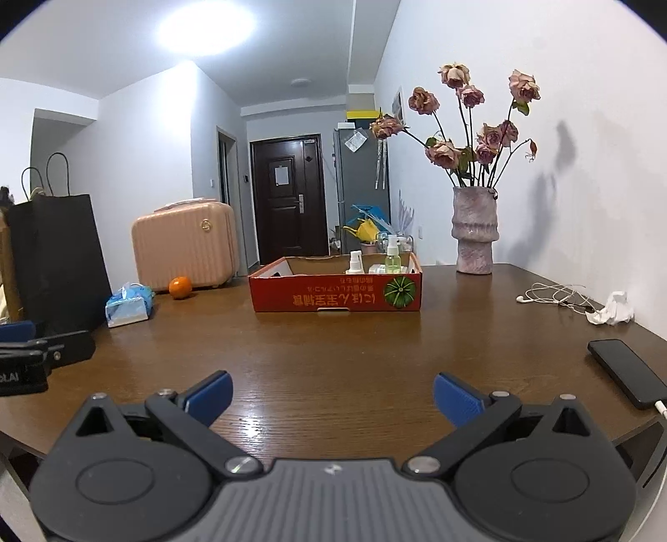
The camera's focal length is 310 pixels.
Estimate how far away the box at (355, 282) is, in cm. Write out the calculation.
Real size ≈ 32.4 cm
Opposite edges: (249, 282), (421, 282)
Size in the image = 421 - 249 = 172 px
Depth = focal length · real size / size in the image = 310 · 32.4 / 172 = 58.4 cm
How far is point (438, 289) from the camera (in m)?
0.68
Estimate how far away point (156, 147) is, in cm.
253.6
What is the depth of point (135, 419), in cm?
7.1
